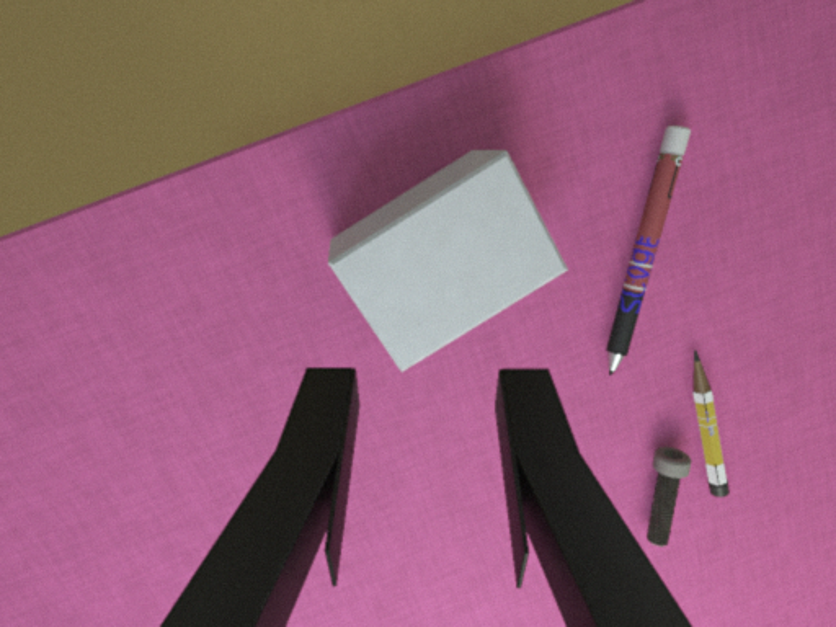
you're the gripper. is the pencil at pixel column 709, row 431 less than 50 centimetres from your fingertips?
yes
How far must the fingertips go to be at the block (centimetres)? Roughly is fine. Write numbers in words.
nine centimetres
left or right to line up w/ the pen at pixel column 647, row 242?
right
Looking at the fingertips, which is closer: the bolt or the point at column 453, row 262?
the point at column 453, row 262
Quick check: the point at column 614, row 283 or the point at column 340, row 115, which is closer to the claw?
the point at column 340, row 115
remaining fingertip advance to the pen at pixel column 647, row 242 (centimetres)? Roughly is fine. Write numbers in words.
fourteen centimetres
